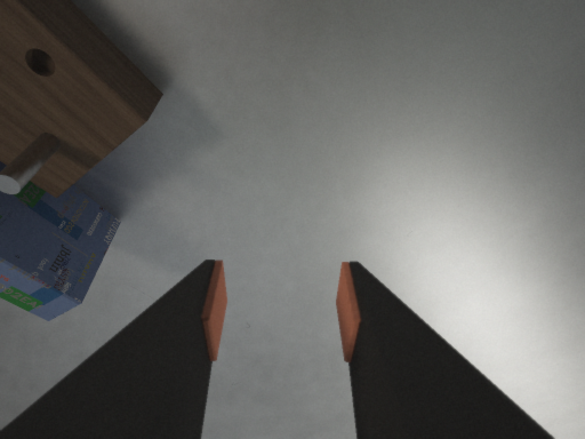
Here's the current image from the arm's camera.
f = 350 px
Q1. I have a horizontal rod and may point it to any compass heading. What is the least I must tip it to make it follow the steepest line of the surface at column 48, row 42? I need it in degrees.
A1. 0°

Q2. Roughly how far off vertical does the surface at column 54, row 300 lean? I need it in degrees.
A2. 90°

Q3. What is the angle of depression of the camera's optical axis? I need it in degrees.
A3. 50°

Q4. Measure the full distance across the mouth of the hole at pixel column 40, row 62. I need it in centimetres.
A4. 0.9 centimeters

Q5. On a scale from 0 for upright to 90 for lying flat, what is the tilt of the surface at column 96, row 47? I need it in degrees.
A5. 0°

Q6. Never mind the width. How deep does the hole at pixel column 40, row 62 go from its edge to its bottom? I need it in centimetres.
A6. 0.5 centimeters

